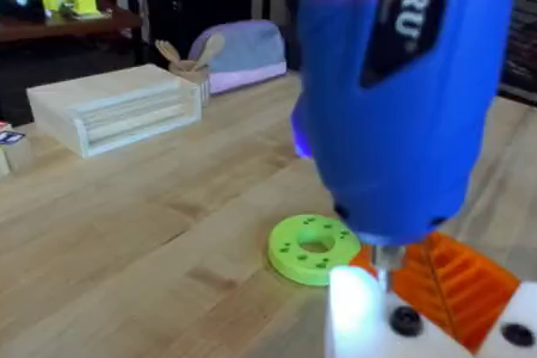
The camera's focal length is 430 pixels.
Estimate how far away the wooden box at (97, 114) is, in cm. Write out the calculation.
True size: about 21.1 cm
Opposite edges: (39, 126), (198, 94)
Size in pixels = sqrt((198 - 39)^2 + (126 - 94)^2) = 162 px
Depth = focal length * true size / size in pixels = 430 * 21.1 / 162 = 56.0 cm
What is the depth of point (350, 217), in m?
0.118
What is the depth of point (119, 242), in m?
0.423
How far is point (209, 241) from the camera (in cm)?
43.8
